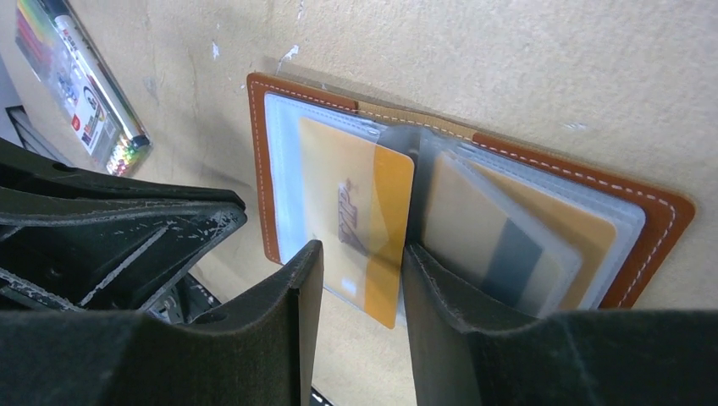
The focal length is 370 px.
What depth does the camera see the surface at [297, 321] at?
A: 16.1 centimeters
B: 8.9 centimeters
C: 5.0 centimeters
D: 29.0 centimeters
B
Let me know the depth of the surface at [50, 49].
A: 27.0 centimeters
B: 47.9 centimeters
A
The surface at [209, 214] is less than 8 centimeters from camera, true?
A: No
B: Yes
A
Does the camera see the surface at [88, 204] at a greater distance than the surface at [671, 168]?
A: Yes
B: No
A
What's the distance between the surface at [383, 61] and the surface at [50, 49]?
A: 28.9 centimeters
B: 20.6 centimeters
C: 14.7 centimeters
D: 40.5 centimeters
A
depth from camera for the surface at [383, 61]
A: 109.3 centimeters
B: 53.1 centimeters
C: 12.5 centimeters
D: 25.8 centimeters
C
How much distance separates the camera from the surface at [279, 379]?
A: 7.3 centimeters
B: 10.9 centimeters
A
How far off is the surface at [209, 214] from the surface at [297, 321]?
A: 10.9 centimeters
B: 6.8 centimeters
A
